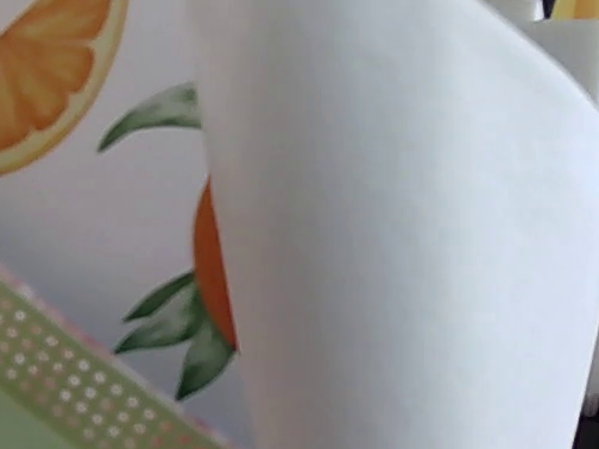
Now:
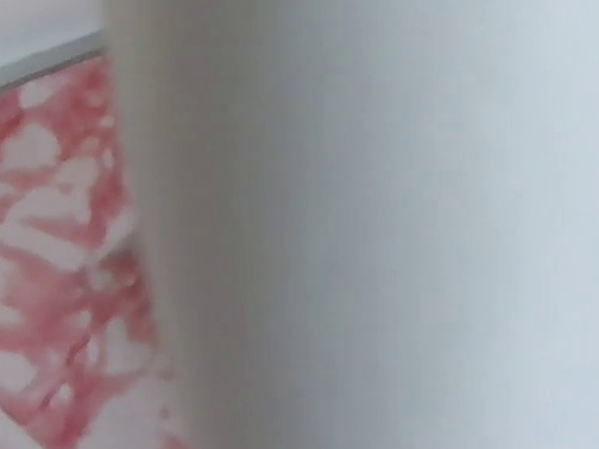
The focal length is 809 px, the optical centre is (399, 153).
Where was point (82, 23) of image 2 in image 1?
out of view
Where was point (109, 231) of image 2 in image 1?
out of view
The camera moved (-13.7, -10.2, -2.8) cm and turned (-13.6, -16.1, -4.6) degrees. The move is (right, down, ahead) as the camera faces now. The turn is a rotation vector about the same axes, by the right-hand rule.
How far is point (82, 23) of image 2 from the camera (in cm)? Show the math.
In image 1: out of view, so can't triangulate
Estimated depth ≈ 68.9 cm
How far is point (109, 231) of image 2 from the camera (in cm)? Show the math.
In image 1: out of view, so can't triangulate
Estimated depth ≈ 54.2 cm
